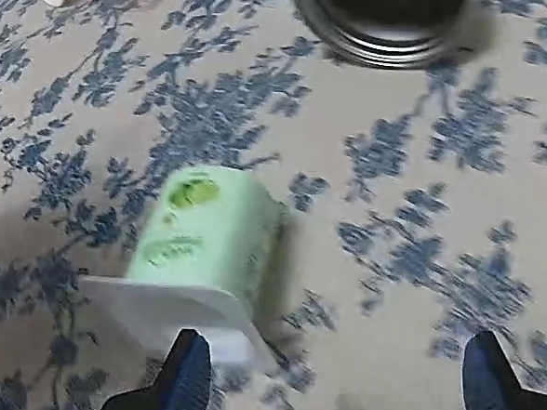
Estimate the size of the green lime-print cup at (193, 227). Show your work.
Actual size ≈ 4.7 cm
Edges: (150, 215), (272, 250)
Size in the image = √((272 - 150)² + (250 - 215)²) = 127 px
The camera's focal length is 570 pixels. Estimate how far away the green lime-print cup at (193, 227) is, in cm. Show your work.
Distance from the camera = focal length × actual size / size in the image = 570 × 4.7 / 127 = 21.1 cm
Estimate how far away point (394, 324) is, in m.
0.21
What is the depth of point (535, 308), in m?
0.21
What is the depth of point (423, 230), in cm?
23.5
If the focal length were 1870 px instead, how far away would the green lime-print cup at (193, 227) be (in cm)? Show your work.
Distance from the camera = focal length × actual size / size in the image = 1870 × 4.7 / 127 = 69.2 cm
